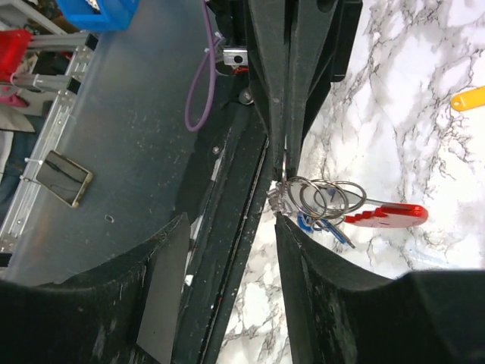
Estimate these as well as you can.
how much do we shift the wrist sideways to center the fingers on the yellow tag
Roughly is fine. 28 centimetres right
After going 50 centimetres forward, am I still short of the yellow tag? nope
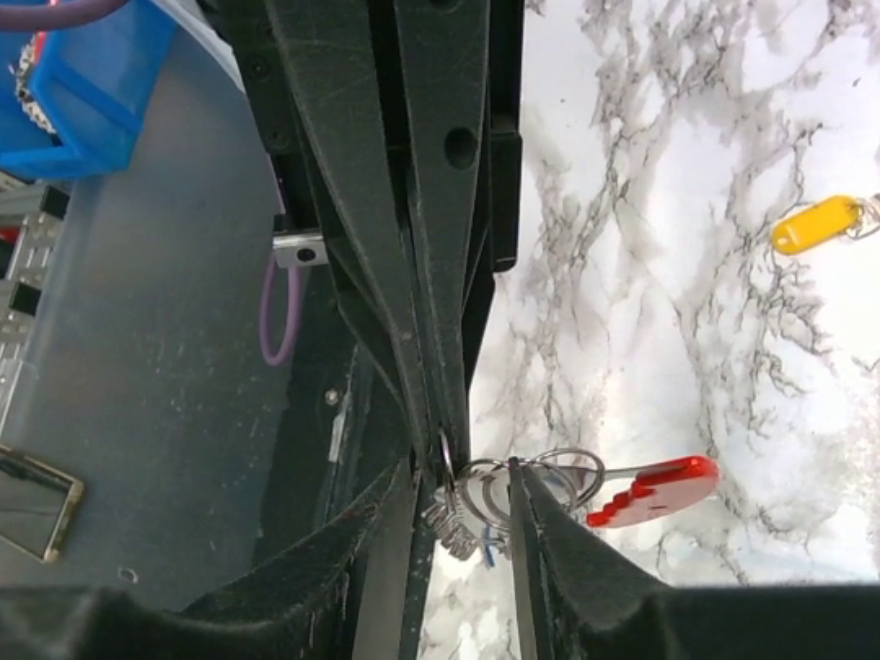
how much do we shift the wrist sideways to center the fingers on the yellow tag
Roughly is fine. 21 centimetres right
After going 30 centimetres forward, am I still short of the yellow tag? nope
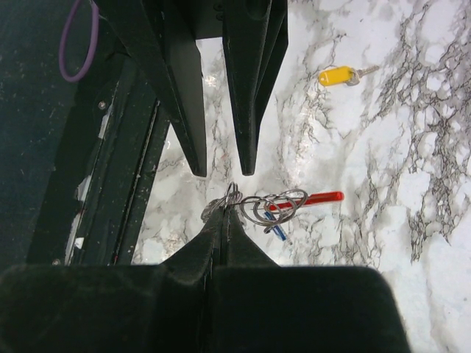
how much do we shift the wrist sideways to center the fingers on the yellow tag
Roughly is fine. 16 centimetres right
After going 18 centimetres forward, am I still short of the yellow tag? yep
